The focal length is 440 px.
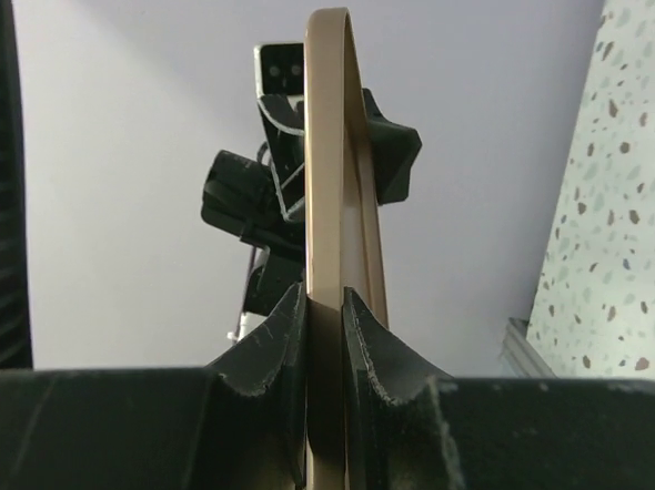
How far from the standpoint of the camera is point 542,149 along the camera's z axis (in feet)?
2.331

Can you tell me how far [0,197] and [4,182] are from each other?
79 millimetres

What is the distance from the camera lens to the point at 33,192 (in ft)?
2.489

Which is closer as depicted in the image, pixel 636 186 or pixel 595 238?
pixel 636 186

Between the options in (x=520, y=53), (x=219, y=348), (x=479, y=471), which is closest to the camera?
(x=479, y=471)

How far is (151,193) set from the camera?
29.57 inches

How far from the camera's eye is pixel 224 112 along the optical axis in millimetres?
710

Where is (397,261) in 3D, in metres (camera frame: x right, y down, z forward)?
(0.125, 0.028, 0.775)

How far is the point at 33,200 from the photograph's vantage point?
76.3 cm

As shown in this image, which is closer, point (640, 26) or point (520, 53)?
point (640, 26)

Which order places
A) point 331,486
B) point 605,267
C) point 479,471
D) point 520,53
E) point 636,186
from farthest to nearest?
point 520,53 → point 605,267 → point 636,186 → point 331,486 → point 479,471

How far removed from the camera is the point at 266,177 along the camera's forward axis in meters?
0.399

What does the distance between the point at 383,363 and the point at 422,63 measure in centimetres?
68.8

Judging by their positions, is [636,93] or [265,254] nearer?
[265,254]

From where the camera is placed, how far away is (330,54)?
0.131m

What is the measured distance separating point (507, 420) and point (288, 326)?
77 mm

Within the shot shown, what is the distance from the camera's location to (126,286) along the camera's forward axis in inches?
31.46

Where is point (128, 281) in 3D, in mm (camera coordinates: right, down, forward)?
(-365, 66, 796)

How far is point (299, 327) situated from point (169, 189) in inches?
27.76

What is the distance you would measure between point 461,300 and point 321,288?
2.367 feet

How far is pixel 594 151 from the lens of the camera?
1.935ft

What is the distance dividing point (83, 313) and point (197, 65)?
0.500m

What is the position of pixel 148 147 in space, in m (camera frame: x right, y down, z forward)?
(-0.301, -0.163, 0.730)
